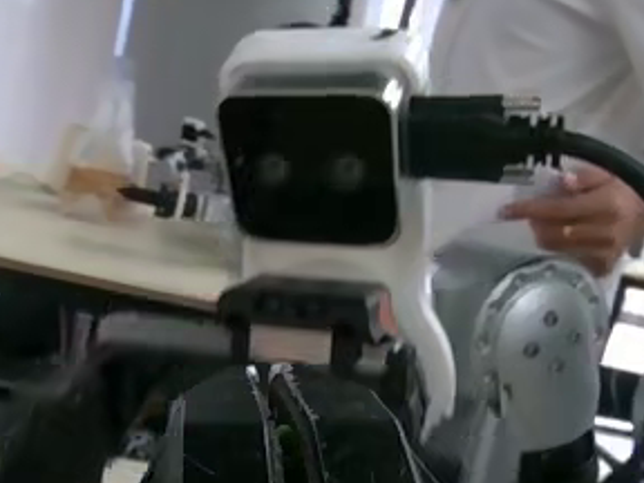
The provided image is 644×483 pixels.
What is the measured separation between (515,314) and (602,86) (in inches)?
28.33

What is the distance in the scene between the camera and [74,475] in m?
0.185

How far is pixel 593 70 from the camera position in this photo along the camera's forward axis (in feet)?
3.156

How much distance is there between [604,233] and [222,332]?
679mm

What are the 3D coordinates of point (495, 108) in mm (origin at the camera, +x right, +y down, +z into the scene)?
(38, -29, 207)

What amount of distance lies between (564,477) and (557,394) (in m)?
0.037

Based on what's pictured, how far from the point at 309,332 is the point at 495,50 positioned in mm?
816

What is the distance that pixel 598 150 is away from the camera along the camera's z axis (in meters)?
0.207

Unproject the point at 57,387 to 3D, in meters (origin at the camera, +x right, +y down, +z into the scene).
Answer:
(-0.059, 0.032, 0.188)

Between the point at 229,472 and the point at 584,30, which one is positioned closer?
the point at 229,472

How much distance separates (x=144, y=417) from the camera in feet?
0.643

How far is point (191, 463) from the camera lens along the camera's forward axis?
0.224ft

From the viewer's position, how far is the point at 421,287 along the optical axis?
0.720 ft

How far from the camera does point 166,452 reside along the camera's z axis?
0.071 metres

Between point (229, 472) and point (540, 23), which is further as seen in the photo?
point (540, 23)

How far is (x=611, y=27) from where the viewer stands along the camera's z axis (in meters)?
0.953

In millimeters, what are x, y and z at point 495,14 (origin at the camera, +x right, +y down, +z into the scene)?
(175, -233, 973)

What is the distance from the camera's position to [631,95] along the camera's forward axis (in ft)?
3.180

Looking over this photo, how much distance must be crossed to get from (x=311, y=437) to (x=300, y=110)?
0.132m
